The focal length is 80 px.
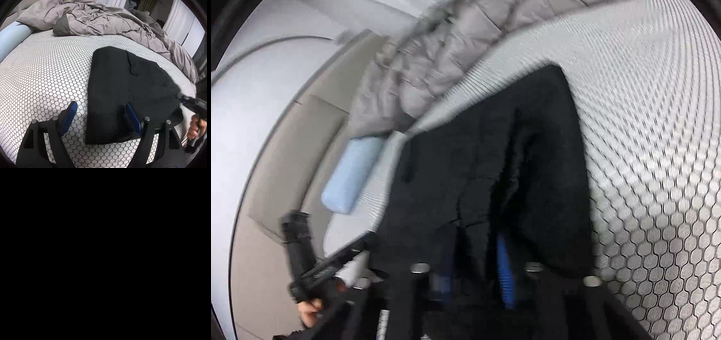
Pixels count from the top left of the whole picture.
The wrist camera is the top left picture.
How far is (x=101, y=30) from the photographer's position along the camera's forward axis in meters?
0.381

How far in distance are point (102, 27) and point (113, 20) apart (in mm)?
124

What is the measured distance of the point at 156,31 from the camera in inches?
19.41

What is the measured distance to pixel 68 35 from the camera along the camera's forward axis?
334 mm

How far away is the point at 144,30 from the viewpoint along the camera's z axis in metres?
0.506

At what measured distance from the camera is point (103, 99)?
0.427 feet

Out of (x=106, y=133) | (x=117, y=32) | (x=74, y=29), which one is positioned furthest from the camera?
(x=117, y=32)

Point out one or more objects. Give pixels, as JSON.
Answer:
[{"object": "black pants", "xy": [123, 88]}, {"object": "bed", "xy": [45, 80]}]

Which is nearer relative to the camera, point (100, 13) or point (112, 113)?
point (112, 113)

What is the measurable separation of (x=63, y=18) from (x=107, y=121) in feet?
1.574

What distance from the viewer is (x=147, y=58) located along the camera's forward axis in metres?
0.353

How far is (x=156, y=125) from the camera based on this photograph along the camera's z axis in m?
0.061

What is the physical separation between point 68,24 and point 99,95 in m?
0.391

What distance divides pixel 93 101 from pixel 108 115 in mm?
32

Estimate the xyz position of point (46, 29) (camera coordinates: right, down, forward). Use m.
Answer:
(-0.366, -0.355, 0.349)

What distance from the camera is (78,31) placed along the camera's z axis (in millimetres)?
334

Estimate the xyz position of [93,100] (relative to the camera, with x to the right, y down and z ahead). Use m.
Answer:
(-0.012, 0.030, 0.127)

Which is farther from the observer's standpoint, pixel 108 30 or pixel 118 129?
pixel 108 30
